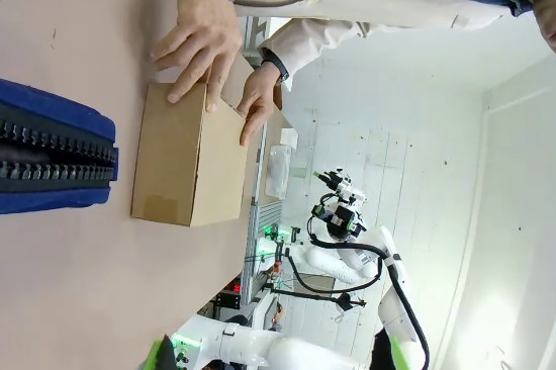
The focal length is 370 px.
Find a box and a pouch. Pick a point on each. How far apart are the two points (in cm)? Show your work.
Box: at (191, 157), depth ≈ 42.7 cm
Pouch: at (13, 141), depth ≈ 15.4 cm
Difference in the image plane ≈ 6.6 cm
Depth difference = 42.7 - 15.4 = 27.3 cm
Straight-line distance = √(difference in the image plane² + depth difference²) = √(6.6² + 27.3²) = 28.1 cm
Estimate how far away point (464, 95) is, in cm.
290.3
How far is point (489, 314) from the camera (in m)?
2.544
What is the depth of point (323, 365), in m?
0.906
